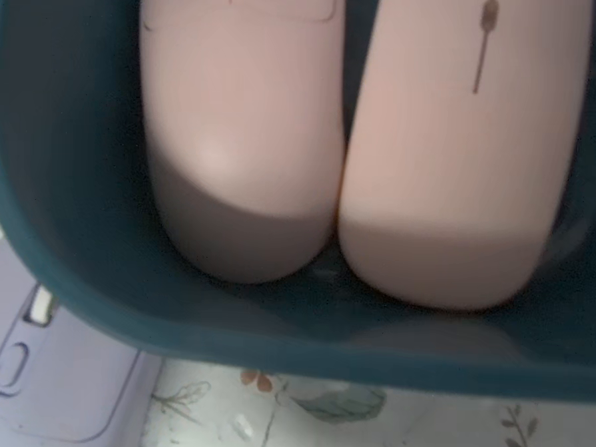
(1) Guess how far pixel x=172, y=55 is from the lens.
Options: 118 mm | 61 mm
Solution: 118 mm
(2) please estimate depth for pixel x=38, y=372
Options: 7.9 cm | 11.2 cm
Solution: 11.2 cm
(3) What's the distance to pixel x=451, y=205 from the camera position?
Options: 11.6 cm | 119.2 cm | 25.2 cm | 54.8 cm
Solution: 11.6 cm
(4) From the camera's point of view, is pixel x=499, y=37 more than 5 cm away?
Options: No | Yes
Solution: Yes
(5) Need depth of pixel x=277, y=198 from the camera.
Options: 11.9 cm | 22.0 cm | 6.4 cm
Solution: 11.9 cm
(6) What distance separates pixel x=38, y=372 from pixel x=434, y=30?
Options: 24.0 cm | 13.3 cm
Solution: 13.3 cm
